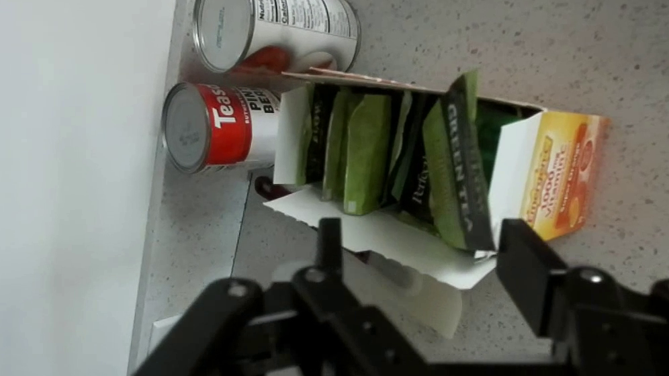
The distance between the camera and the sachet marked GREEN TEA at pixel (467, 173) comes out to 20.4 cm.
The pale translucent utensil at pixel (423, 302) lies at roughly 37.2 cm from the camera.
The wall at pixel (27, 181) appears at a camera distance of 38.3 cm.
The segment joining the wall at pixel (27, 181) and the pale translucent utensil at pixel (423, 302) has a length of 32.1 cm.
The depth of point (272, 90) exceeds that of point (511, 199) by 22.9 cm.
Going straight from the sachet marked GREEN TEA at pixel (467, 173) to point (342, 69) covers 22.4 cm.
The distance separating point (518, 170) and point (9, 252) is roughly 39.3 cm.
